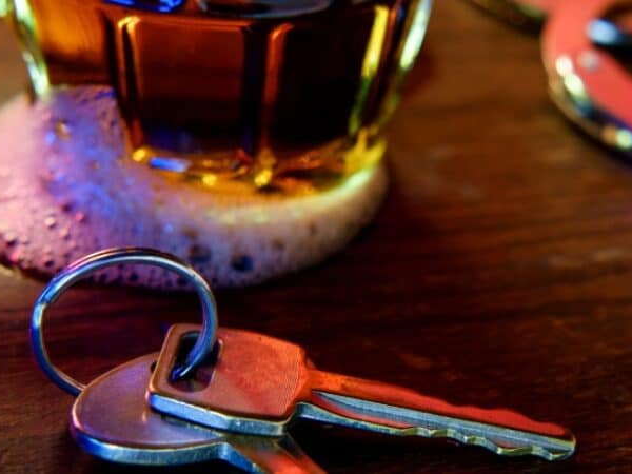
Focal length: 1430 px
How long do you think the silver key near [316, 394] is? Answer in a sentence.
It measures roughly 5.3 cm.

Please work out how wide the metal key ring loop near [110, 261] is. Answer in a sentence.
That'd be about 2.2 cm.

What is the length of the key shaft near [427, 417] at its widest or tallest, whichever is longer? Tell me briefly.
About 3.5 cm, I think.

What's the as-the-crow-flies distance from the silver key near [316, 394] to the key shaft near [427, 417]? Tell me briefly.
roughly 1.5 cm

